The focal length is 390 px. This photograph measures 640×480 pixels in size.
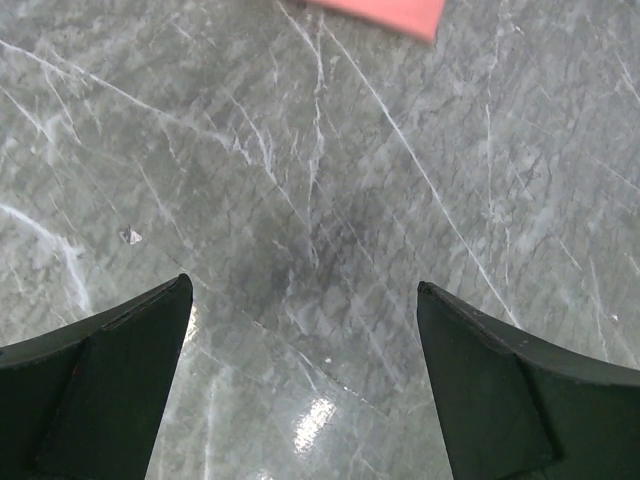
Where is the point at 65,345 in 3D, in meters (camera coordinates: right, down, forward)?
(-0.053, 0.022, 0.082)

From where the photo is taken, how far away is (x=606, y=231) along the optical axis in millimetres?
333

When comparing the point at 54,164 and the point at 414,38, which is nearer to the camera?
the point at 54,164

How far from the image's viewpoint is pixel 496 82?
333mm

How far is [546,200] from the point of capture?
0.327 meters

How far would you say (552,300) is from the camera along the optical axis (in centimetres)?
31.5

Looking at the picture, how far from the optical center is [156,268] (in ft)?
0.873

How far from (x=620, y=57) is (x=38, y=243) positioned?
50.7cm

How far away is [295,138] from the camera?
0.295 metres

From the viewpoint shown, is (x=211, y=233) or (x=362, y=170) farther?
(x=362, y=170)

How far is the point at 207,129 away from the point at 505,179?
0.241 m

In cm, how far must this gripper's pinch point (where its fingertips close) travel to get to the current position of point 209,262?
14.2

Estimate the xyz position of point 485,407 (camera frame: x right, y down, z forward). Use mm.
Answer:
(38, 38, 89)

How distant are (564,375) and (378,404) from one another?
0.234m

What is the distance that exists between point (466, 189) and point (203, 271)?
213mm

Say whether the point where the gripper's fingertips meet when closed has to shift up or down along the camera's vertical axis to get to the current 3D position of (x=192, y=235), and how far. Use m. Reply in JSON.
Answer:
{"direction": "up", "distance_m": 0.023}

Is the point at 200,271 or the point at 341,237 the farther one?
the point at 341,237

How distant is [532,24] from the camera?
0.348m

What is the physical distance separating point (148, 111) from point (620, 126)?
0.402m

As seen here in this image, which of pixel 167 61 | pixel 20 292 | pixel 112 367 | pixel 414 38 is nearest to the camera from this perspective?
pixel 112 367

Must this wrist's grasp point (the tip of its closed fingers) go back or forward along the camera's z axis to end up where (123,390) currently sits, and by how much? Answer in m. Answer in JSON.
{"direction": "back", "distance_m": 0.050}

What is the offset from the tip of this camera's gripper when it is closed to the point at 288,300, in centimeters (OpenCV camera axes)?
(-1.5, 2.4, 13.0)

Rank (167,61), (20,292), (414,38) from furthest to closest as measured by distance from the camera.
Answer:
(414,38), (167,61), (20,292)

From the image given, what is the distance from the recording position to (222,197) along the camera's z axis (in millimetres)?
280

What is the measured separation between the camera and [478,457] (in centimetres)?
9.2

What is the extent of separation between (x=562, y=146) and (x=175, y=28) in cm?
33.1

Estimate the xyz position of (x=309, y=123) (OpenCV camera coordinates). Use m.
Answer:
(-0.007, -0.091, 0.299)
